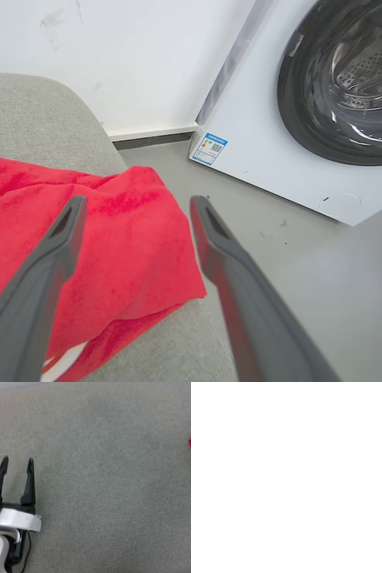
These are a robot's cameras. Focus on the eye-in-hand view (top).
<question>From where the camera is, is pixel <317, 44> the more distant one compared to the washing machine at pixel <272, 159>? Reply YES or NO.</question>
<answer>NO</answer>
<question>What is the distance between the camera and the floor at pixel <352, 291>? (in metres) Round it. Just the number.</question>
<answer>0.97</answer>
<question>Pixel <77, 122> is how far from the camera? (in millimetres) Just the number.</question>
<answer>311</answer>
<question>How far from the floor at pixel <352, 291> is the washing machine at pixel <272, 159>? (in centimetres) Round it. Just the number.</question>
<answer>51</answer>
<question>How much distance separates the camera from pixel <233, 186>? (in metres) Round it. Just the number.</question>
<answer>1.01</answer>
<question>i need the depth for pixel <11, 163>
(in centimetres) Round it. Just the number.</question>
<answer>19</answer>
